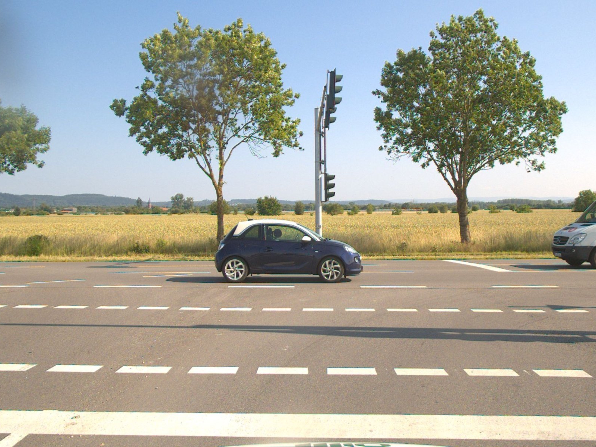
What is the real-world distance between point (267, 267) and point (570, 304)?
6.88 m

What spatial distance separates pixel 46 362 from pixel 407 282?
378 inches

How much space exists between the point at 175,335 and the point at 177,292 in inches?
181

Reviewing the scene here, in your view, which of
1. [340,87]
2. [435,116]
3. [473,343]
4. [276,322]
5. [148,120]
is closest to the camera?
[473,343]

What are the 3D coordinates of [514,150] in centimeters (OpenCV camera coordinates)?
(1121, -360, 3082)

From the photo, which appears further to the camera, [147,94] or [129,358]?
[147,94]

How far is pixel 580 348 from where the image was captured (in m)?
6.90

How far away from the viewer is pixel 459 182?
34379 millimetres

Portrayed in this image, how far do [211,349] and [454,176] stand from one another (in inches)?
1157

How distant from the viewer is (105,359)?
21.3 ft

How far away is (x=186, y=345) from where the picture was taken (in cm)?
719

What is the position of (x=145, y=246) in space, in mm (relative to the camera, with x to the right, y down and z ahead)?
(-8487, 1225, 33797)

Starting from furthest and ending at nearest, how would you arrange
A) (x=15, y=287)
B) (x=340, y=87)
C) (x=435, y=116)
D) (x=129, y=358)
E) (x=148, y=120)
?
(x=435, y=116) > (x=148, y=120) > (x=340, y=87) > (x=15, y=287) > (x=129, y=358)

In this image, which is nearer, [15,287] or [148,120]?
[15,287]

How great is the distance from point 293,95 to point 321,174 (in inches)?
401

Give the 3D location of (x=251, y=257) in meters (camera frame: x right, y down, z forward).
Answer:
(-1.13, 0.77, 14.48)

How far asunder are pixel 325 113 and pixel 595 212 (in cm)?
1011

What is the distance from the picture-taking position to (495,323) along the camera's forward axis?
8641 mm

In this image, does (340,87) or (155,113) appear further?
(155,113)

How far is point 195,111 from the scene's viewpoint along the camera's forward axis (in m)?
32.7

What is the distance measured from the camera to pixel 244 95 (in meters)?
31.8

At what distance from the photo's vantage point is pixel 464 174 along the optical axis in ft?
109

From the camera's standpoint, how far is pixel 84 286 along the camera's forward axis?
45.0 ft
